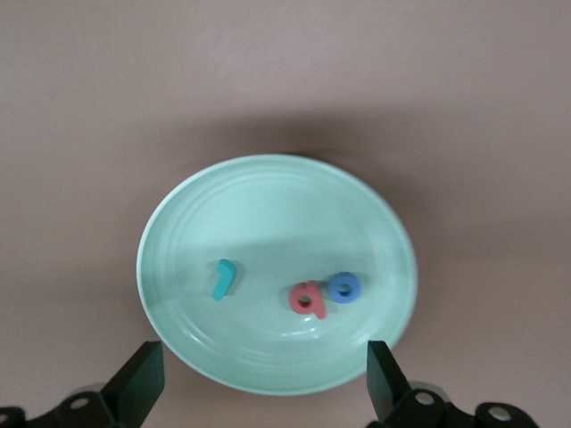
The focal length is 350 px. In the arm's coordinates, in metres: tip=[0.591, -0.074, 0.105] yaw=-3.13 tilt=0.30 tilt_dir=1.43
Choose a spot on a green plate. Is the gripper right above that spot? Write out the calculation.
Green plate: pixel (294, 220)
Going straight down, the gripper lands at: (280, 248)
Error right in the picture: about 0.011 m
Error up in the picture: about 0.023 m
Picture right, in the arm's axes = (cos(yaw), sin(yaw)) = (cos(-3.13), sin(-3.13)) = (-1.000, -0.012)
Picture up, in the arm's axes = (-sin(yaw), cos(yaw)) = (0.012, -1.000)
Move = error right * picture right + error up * picture up = 0.011 * (-1.000, -0.012) + 0.023 * (0.012, -1.000) = (-0.011, -0.023) m
Target = tip + move = (0.591, -0.074) + (-0.011, -0.023) = (0.580, -0.097) m
Length of the move = sqrt((-0.011)^2 + (-0.023)^2) = 0.025 m
Lined up (within 0.02 m)? 0.025 >= 0.02, so no
